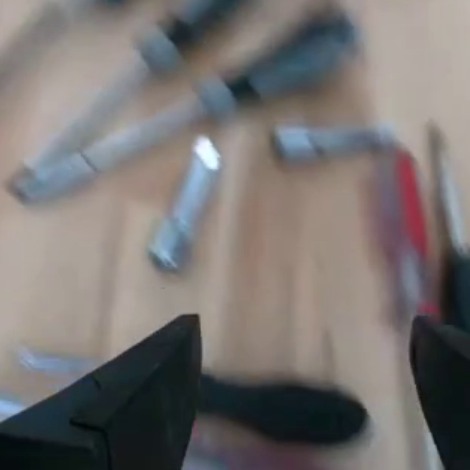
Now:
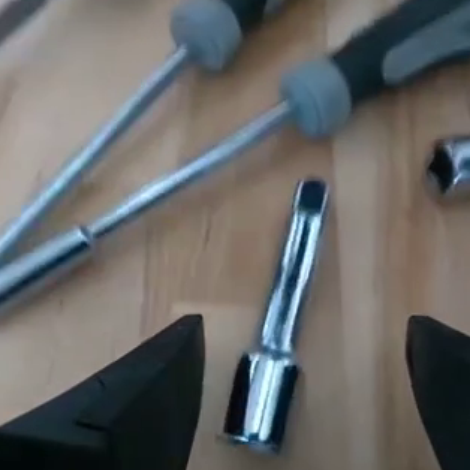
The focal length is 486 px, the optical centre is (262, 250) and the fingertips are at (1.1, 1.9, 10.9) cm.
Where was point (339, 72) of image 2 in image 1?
[228, 89]
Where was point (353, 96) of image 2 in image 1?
[237, 100]
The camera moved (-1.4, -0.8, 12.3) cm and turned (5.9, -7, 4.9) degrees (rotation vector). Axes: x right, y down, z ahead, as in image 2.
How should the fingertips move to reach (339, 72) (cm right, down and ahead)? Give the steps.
Same point in image 1: (228, 89)
Lens distortion: small
With the camera's turn undone = (228, 89) rotated by (-5.9, 7, -4.9) degrees = (276, 144)
Disparity in y = 144 - 72 = 72 px
Pixels from centre = 144 - 250 = -106 px
Depth = (focal length * move down - pixels from centre * move ahead) / disparity = (486 * (-0.8) - (-106) * 12.3) / 72 = (-388.8 - (-1303.8)) / 72 = 915 / 72 = 12.7 cm
Right of the camera = (x - centre x) * depth / focal length = (339 - 262) * 12.7 / 486 = 2.0 cm
Down from the camera = (y - centre y) * depth / focal length = (72 - 250) * 12.7 / 486 = -4.7 cm
Offset = (right, down, depth) - fingertips = (2.0, -4.7, 12.7) - (1.1, 1.9, 10.9) = (0.9, -6.6, 1.8) cm
Is that point where the fingertips would close? no
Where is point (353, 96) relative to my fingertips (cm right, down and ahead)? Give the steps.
Same point in image 1: (237, 100)
Lens distortion: small
With the camera's turn undone = (237, 100) rotated by (-5.9, 7, -4.9) degrees = (286, 153)
Disparity in x = 286 - 353 = -67 px
Pixels from centre = 286 - 262 = 24 px
Depth = (focal length * move right - pixels from centre * move ahead) / disparity = (486 * (-1.4) - 24 * 12.3) / (-67) = (-680.4 - 295.2) / (-67) = -975.6 / (-67) = 14.6 cm
Right of the camera = (x - centre x) * depth / focal length = (353 - 262) * 14.6 / 486 = 2.7 cm
Down from the camera = (y - centre y) * depth / focal length = (96 - 250) * 14.6 / 486 = -4.6 cm
Offset = (right, down, depth) - fingertips = (2.7, -4.6, 14.6) - (1.1, 1.9, 10.9) = (1.6, -6.5, 3.7) cm
Is that point where the fingertips would close? no
